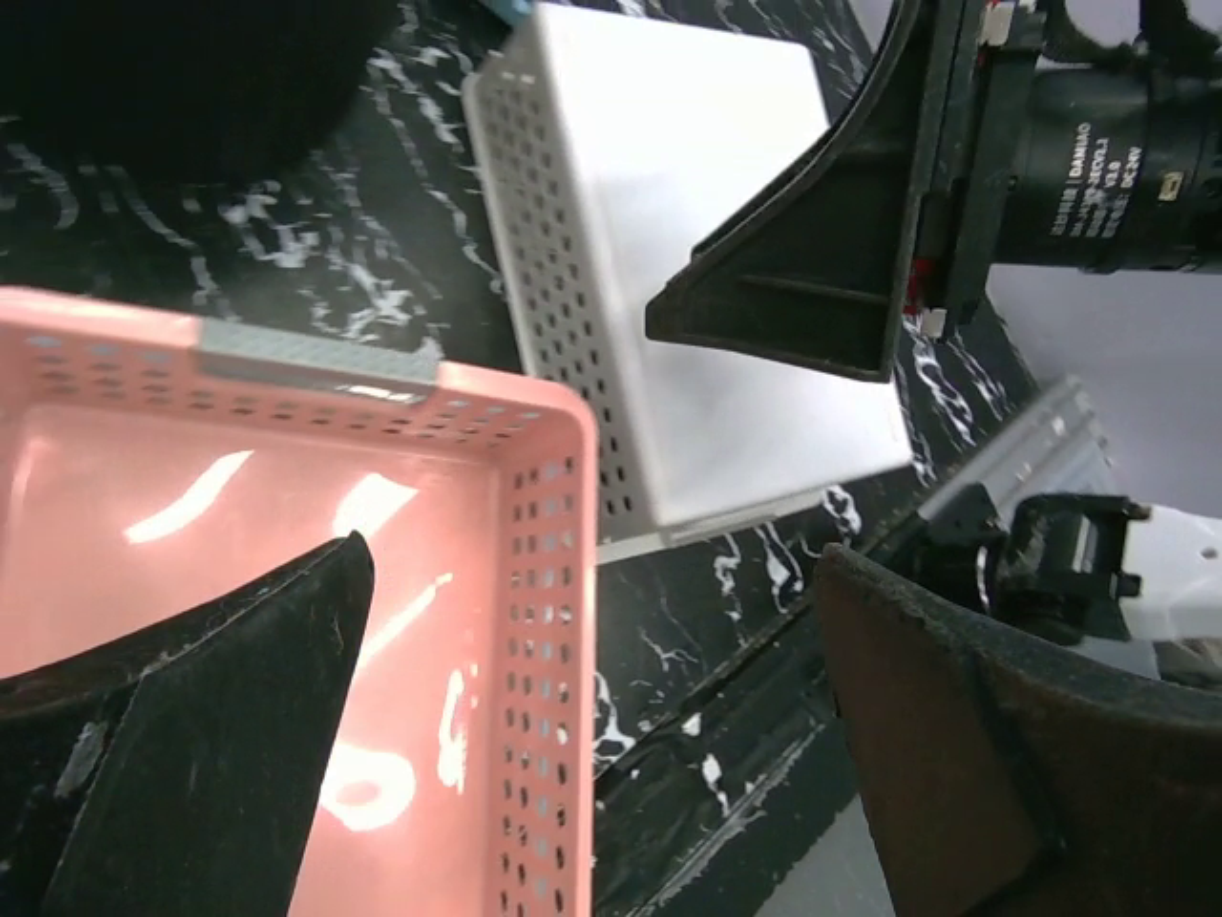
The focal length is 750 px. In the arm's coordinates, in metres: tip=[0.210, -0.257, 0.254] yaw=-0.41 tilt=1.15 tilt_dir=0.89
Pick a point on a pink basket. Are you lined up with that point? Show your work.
Pink basket: pixel (184, 453)
Spot straight below the gripper: (337, 593)
Offset right in the image ≈ -0.071 m
Offset up in the image ≈ 0.054 m
Image right, in the arm's axes = (cos(yaw), sin(yaw)) = (cos(-0.41), sin(-0.41)) = (0.917, -0.399)
Image up, in the arm's axes = (-sin(yaw), cos(yaw)) = (0.399, 0.917)
Move = offset right · image right + offset up · image up = -0.071 · (0.917, -0.399) + 0.054 · (0.399, 0.917) = (-0.044, 0.078) m
New position = tip + move = (0.210, -0.257) + (-0.044, 0.078) = (0.166, -0.179) m
Distance to move = √((-0.044)² + 0.078²) = 0.090 m
Lined up (within 0.02 m)? 0.090 ≥ 0.02, so no
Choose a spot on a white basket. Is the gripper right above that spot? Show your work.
White basket: pixel (625, 132)
Spot straight below the gripper: (337, 593)
Offset right in the image ≈ 0.105 m
Offset up in the image ≈ 0.229 m
Image right, in the arm's axes = (cos(yaw), sin(yaw)) = (cos(-0.41), sin(-0.41)) = (0.917, -0.399)
Image up, in the arm's axes = (-sin(yaw), cos(yaw)) = (0.399, 0.917)
Move = offset right · image right + offset up · image up = 0.105 · (0.917, -0.399) + 0.229 · (0.399, 0.917) = (0.188, 0.168) m
New position = tip + move = (0.210, -0.257) + (0.188, 0.168) = (0.398, -0.089) m
Distance to move = √(0.188² + 0.168²) = 0.252 m
Lined up (within 0.02 m)? 0.252 ≥ 0.02, so no
